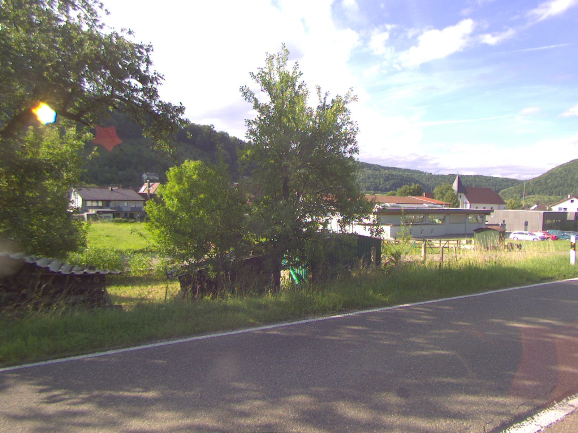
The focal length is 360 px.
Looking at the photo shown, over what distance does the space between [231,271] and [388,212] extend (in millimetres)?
56200

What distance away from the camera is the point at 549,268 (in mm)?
10558

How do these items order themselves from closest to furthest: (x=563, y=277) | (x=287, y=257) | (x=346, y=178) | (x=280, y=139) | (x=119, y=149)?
1. (x=280, y=139)
2. (x=287, y=257)
3. (x=346, y=178)
4. (x=119, y=149)
5. (x=563, y=277)

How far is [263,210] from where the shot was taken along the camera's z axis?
839cm

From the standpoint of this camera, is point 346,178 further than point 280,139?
Yes

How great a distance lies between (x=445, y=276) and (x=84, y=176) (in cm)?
1012

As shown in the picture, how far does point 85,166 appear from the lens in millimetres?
10440

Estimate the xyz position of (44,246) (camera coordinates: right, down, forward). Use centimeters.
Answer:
(-639, 75, 899)

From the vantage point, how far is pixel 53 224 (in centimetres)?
774

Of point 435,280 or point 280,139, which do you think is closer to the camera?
point 280,139

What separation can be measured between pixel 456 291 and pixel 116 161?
8.66 metres

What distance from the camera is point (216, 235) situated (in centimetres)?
790

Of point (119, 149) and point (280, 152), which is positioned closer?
point (280, 152)

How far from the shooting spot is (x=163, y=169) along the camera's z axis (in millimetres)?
36115

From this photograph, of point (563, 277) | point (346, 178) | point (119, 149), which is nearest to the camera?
point (346, 178)

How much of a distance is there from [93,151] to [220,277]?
21.3ft

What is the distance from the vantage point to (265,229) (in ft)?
23.0

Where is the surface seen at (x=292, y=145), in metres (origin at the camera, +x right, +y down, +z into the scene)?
(0.07, -1.56, 8.17)

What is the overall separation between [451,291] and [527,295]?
1387mm

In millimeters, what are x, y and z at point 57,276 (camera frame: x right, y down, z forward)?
(-4456, 1103, 6623)

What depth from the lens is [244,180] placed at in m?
8.23

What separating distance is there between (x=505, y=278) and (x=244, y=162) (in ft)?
23.0

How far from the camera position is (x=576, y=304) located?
6730 mm
